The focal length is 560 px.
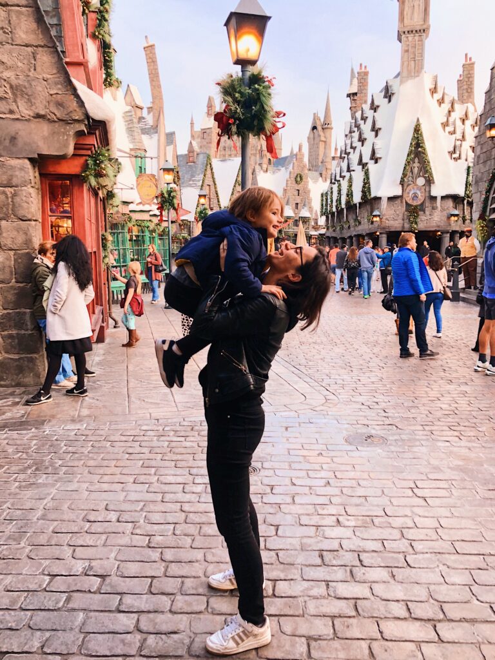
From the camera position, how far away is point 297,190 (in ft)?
254

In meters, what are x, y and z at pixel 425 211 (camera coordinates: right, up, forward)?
(13.78, 9.18, 43.25)

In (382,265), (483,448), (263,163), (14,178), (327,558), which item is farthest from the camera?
(263,163)

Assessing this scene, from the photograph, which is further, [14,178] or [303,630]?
[14,178]

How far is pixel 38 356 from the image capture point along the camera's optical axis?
717 centimetres

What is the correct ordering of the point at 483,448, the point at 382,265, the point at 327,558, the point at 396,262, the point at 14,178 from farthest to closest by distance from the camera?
the point at 382,265 → the point at 396,262 → the point at 14,178 → the point at 483,448 → the point at 327,558

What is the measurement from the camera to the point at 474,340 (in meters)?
11.1

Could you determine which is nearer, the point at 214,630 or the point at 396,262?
the point at 214,630

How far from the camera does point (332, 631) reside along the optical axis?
262 centimetres

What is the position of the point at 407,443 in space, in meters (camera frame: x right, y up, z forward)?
(1.50, -1.06, 5.20)

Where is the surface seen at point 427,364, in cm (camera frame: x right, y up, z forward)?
(285, -54, 880)

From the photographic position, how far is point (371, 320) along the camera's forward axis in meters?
14.4

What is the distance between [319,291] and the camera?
2.42m

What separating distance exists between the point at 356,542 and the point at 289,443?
1823 mm

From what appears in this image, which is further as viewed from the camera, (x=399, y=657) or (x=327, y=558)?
(x=327, y=558)

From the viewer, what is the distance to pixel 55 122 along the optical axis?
697 cm

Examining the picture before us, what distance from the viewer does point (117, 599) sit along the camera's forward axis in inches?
112

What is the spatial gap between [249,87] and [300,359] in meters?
4.29

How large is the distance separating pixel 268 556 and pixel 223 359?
1.51 meters

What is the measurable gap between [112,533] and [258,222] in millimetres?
2265

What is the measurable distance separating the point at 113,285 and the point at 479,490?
1803 cm

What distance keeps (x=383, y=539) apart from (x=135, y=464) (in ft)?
7.06

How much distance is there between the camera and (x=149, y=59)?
4288 centimetres
